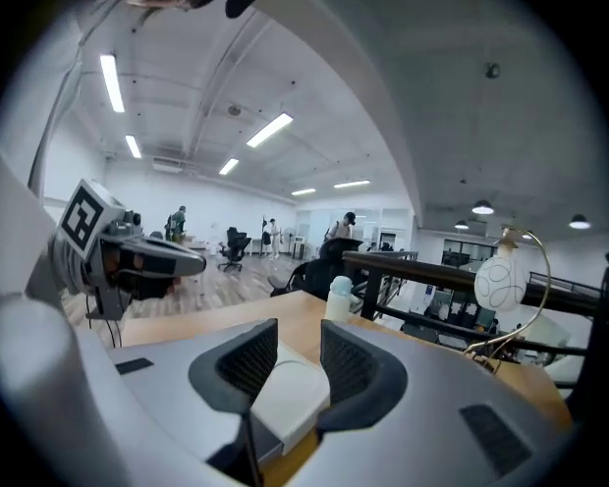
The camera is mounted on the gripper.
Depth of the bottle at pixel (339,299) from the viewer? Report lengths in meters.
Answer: 0.478 m
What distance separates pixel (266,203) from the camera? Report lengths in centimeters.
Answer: 575.8 cm
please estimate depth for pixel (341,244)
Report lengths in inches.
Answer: 35.7 in
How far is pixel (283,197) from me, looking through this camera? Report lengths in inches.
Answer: 239.0 in
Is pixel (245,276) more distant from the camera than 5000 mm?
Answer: No
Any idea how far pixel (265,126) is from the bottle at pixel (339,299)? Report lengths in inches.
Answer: 108.9 in
